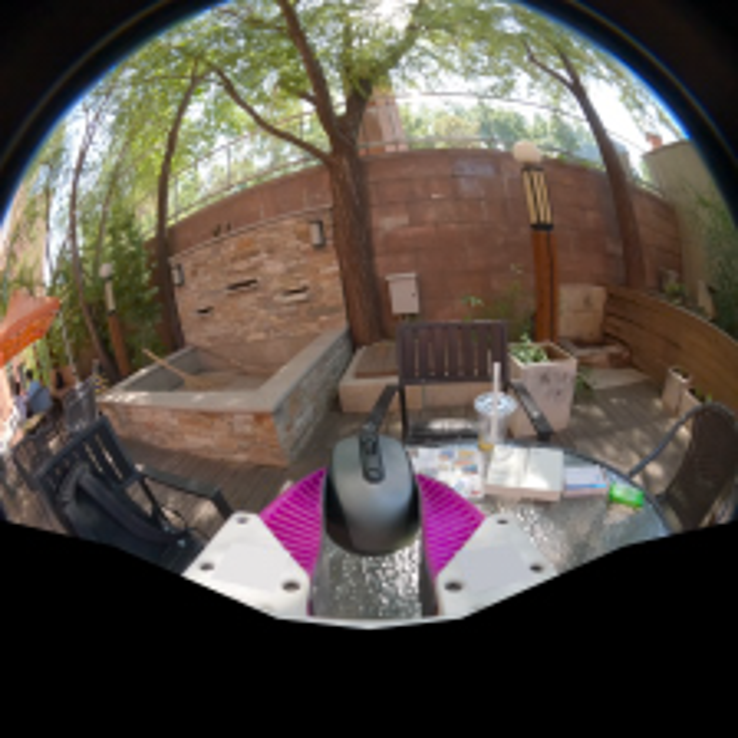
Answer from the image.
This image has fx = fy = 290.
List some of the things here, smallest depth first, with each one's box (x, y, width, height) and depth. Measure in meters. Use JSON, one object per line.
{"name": "white book", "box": [484, 445, 79, 56], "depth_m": 0.462}
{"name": "clear plastic cup", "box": [474, 392, 43, 59], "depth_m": 0.568}
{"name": "black chair", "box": [369, 320, 185, 125], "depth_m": 1.168}
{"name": "white planter", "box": [507, 343, 70, 95], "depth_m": 1.534}
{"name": "wooden lamp post", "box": [514, 142, 46, 201], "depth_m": 1.571}

